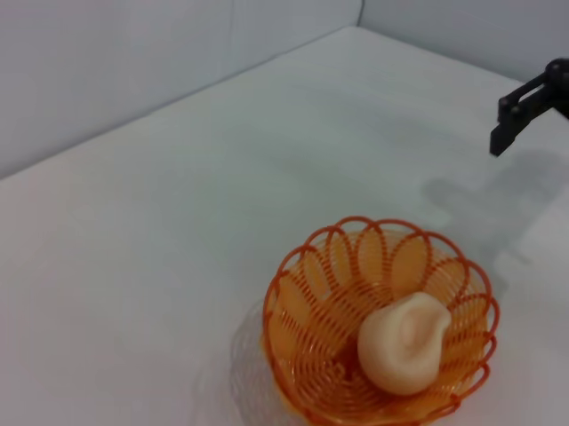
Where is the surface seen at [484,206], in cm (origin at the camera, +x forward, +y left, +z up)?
(57.8, -21.9, 1.0)

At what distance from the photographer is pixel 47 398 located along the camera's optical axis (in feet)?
1.149

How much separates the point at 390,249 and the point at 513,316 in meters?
0.114

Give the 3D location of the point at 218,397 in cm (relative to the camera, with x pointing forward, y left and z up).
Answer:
(36.0, 4.0, -12.1)

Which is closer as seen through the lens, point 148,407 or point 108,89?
point 148,407

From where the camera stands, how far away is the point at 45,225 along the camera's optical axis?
467 mm

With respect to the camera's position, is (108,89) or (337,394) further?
(108,89)

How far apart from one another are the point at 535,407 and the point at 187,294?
0.263 metres

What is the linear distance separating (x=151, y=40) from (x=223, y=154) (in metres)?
0.145

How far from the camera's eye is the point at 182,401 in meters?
0.356

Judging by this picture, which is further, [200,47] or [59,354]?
[200,47]

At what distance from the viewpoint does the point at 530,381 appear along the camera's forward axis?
39.7 centimetres

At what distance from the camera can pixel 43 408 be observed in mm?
345

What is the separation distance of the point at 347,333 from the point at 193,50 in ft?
1.310

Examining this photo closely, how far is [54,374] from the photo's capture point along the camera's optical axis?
1.194ft

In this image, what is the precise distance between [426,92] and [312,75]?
170mm

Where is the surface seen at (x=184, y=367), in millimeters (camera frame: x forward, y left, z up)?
(375, 65, -105)

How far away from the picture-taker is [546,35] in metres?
0.903

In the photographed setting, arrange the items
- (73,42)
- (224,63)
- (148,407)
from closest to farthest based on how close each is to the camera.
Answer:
(148,407)
(73,42)
(224,63)

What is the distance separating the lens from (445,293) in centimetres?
43.3

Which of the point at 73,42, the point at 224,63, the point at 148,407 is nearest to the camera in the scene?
the point at 148,407

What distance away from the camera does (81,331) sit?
0.391 meters

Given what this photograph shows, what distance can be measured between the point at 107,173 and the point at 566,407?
1.419 ft
